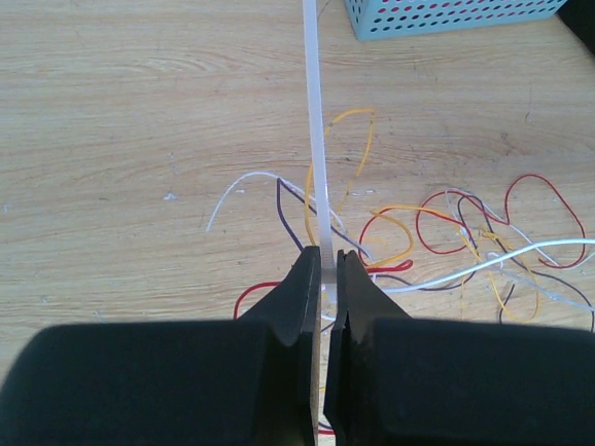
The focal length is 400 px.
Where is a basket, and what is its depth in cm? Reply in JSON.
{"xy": [415, 11], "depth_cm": 43.3}
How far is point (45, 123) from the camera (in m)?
0.39
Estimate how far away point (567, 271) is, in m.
0.43
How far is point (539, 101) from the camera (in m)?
0.48
